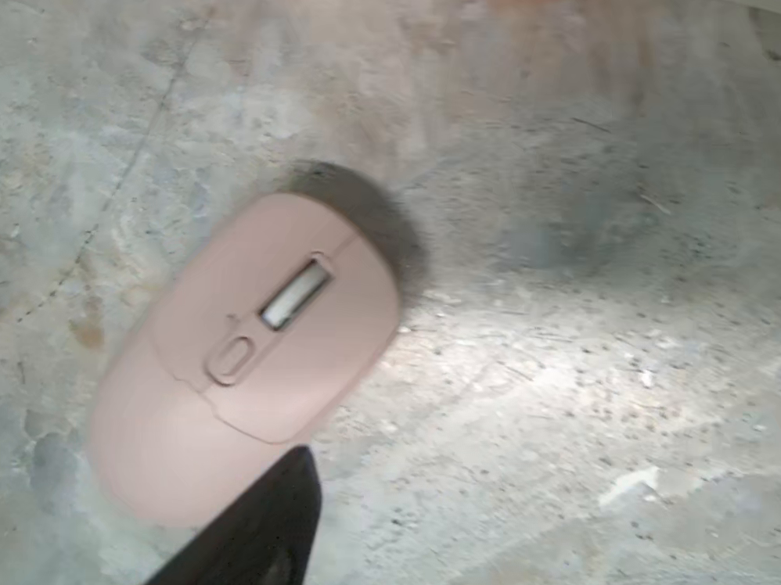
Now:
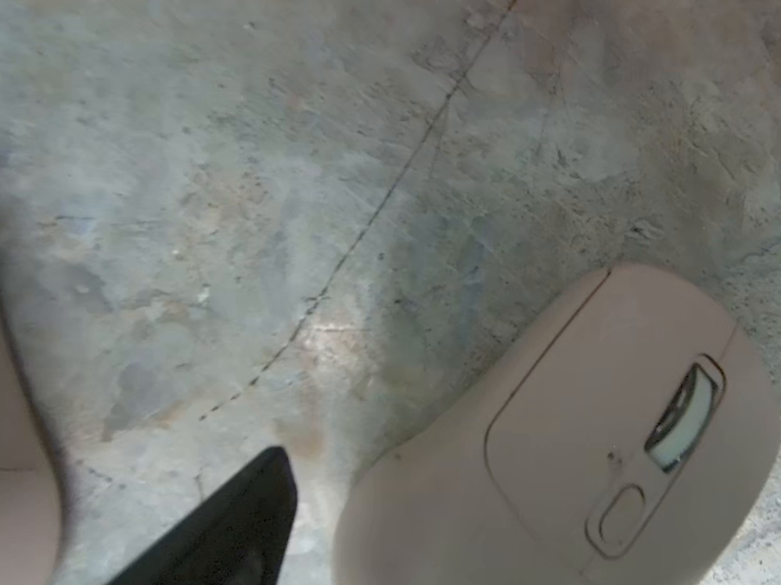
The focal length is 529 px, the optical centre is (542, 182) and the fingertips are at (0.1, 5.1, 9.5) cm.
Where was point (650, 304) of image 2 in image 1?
[281, 219]
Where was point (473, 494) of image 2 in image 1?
[137, 343]
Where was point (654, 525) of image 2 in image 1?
[264, 365]
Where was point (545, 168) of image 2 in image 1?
[246, 130]
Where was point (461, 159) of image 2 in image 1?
[184, 126]
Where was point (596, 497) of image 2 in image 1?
[214, 343]
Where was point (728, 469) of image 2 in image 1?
[342, 334]
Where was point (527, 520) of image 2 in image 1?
[170, 360]
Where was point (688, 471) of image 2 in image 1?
[296, 331]
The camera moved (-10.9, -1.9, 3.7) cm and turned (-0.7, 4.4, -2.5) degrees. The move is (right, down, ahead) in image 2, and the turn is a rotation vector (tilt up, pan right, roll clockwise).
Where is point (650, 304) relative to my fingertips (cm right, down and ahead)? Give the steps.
Same point in image 1: (281, 219)
Lens distortion: small
Corrected for the turn = (281, 219) rotated by (0.7, -4.4, 2.5) degrees = (227, 201)
Disparity in x = 227 - 650 = -423 px
Pixels from centre = 227 - 542 = -315 px
Depth = (focal length · move right - pixels from centre · move ahead) / disparity = (529 · (-10.9) - (-315) · 3.7) / (-423) = (-5766.1 - (-1165.5)) / (-423) = -4600.6 / (-423) = 10.9 cm
Right of the camera ≈ 2.2 cm
Down from the camera ≈ 2.3 cm
From the fingertips = (right, down, depth) - fingertips = (2.2, 2.3, 10.9) - (0.1, 5.1, 9.5) = (2.1, -2.8, 1.4) cm
Would the fingertips close on that exact spot? no
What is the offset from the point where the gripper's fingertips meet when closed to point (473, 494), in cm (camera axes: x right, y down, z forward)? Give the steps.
Same point in image 1: (137, 343)
Lens distortion: small
Corrected for the turn = (137, 343) rotated by (0.7, -4.4, 2.5) degrees = (63, 327)
Disparity in x = 63 - 473 = -410 px
Pixels from centre = 63 - 542 = -479 px
Depth = (focal length · move right - pixels from centre · move ahead) / disparity = (529 · (-10.9) - (-479) · 3.7) / (-410) = (-5766.1 - (-1772.3)) / (-410) = -3993.8 / (-410) = 9.7 cm
Right of the camera ≈ -1.3 cm
Down from the camera ≈ 5.4 cm
From the fingertips = (right, down, depth) - fingertips = (-1.3, 5.4, 9.7) - (0.1, 5.1, 9.5) = (-1.4, 0.3, 0.2) cm
Would the fingertips close on that exact spot? yes
